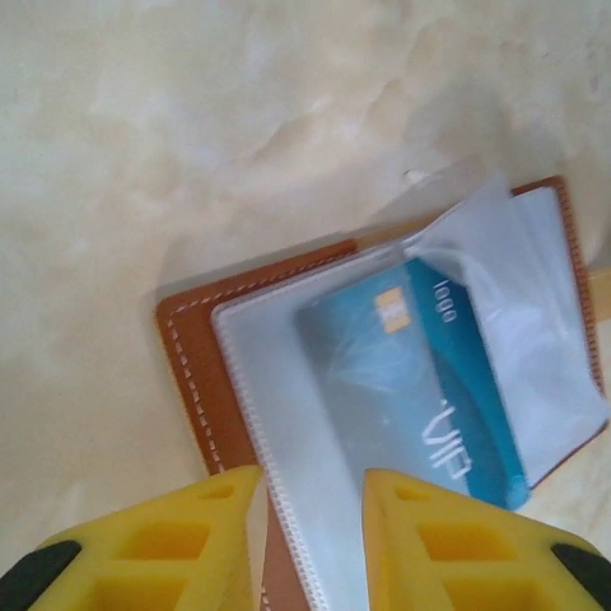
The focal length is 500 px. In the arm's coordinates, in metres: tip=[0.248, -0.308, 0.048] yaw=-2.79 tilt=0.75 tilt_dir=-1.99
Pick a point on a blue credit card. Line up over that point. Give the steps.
Blue credit card: pixel (393, 344)
Spot straight below the gripper: (246, 460)
Gap right in the image ≈ 0.042 m
Gap up in the image ≈ 0.027 m
Image right, in the arm's axes = (cos(yaw), sin(yaw)) = (cos(-2.79), sin(-2.79)) = (-0.939, -0.344)
Image up, in the arm's axes = (-sin(yaw), cos(yaw)) = (0.344, -0.939)
Move = gap right × image right + gap up × image up = 0.042 × (-0.939, -0.344) + 0.027 × (0.344, -0.939) = (-0.030, -0.040) m
Goal = tip + move = (0.248, -0.308) + (-0.030, -0.040) = (0.218, -0.348) m
Distance to move = √((-0.030)² + (-0.040)²) = 0.050 m
Lined up before the move (within 0.02 m)? 0.050 ≥ 0.02, so no
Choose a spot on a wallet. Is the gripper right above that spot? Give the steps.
Wallet: pixel (201, 321)
Spot straight below the gripper: (246, 460)
Gap right in the image ≈ -0.010 m
Gap up in the image ≈ 0.033 m
Image right, in the arm's axes = (cos(yaw), sin(yaw)) = (cos(-2.79), sin(-2.79)) = (-0.939, -0.344)
Image up, in the arm's axes = (-sin(yaw), cos(yaw)) = (0.344, -0.939)
Move = gap right × image right + gap up × image up = -0.010 × (-0.939, -0.344) + 0.033 × (0.344, -0.939) = (0.021, -0.028) m
Goal = tip + move = (0.248, -0.308) + (0.021, -0.028) = (0.269, -0.336) m
Distance to move = √(0.021² + (-0.028)²) = 0.035 m
Lined up (within 0.02 m)? 0.035 ≥ 0.02, so no
